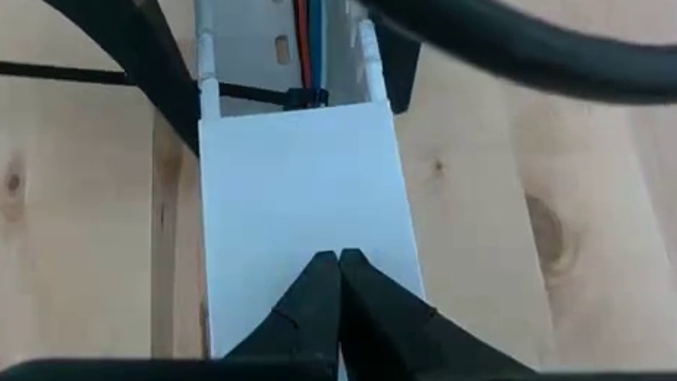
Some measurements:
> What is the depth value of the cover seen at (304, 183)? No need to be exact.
That's 4 inches.
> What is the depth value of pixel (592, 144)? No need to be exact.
That's 6 inches.
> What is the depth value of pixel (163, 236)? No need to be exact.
That's 6 inches.
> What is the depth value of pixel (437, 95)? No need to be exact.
That's 6 inches.
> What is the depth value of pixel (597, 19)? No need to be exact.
That's 7 inches.
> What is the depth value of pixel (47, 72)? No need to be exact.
That's 6 inches.
